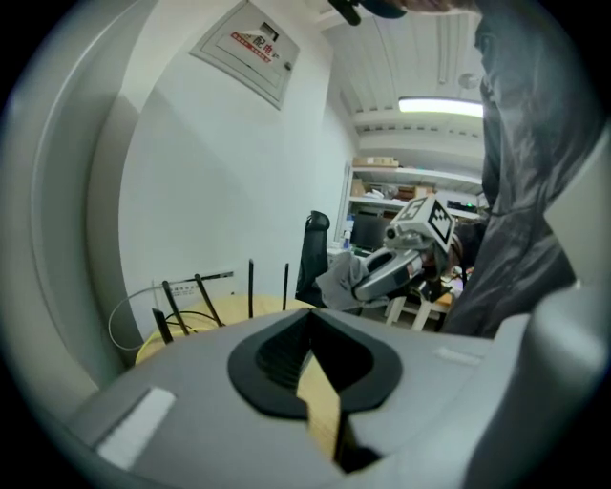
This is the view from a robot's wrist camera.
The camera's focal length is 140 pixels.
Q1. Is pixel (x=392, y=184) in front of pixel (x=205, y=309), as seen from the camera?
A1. no

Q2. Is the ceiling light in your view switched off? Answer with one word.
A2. No

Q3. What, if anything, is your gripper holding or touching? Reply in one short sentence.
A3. I can't clearly tell whether it's holding anything, though a yellowish strip shows in the dark opening at the front.

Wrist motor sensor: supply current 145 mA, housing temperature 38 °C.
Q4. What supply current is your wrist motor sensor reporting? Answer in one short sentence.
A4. The wrist motor sensor reports a supply current of 145 mA.

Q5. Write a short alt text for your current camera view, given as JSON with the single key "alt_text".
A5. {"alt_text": "Fisheye view from a gripper camera in a white-walled room, with black antennas on the left and a person in dark clothing on the right."}

